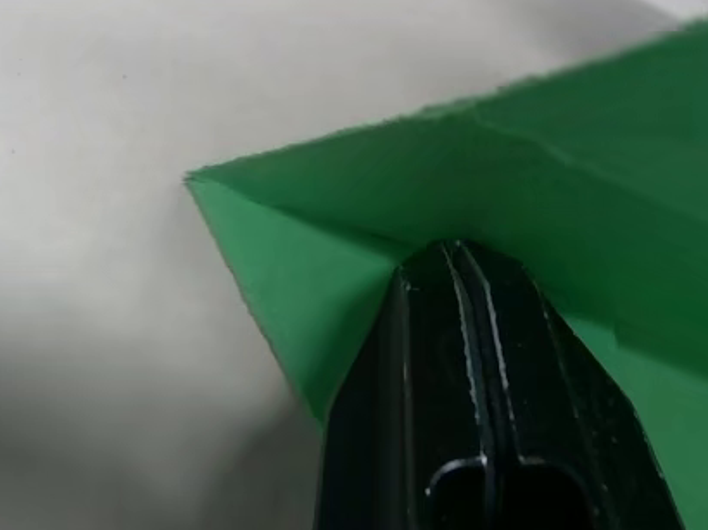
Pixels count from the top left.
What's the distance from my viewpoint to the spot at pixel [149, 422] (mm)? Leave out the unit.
89
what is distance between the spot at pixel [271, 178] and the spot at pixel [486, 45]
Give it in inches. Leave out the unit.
3.0
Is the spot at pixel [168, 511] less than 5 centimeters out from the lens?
Nope
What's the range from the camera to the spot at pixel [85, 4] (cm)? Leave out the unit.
13.2
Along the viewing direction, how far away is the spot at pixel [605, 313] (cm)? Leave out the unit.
9.7
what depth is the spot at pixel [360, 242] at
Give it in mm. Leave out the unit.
98
